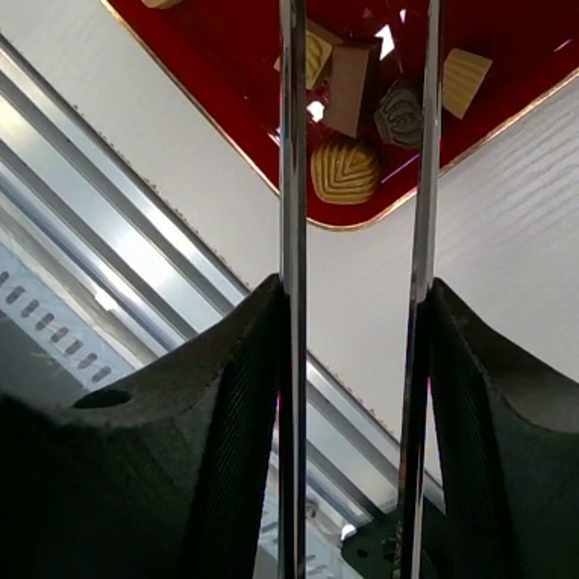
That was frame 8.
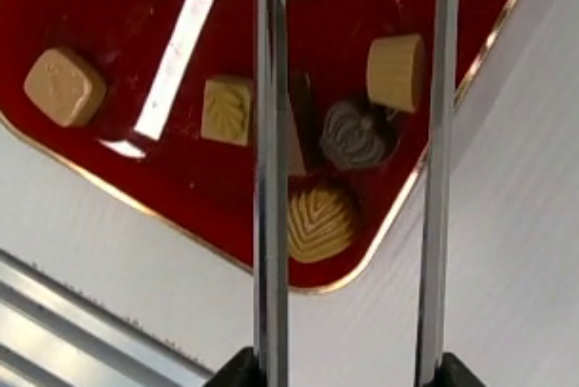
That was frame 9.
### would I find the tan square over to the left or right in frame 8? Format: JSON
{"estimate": "right"}

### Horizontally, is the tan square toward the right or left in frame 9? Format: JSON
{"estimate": "left"}

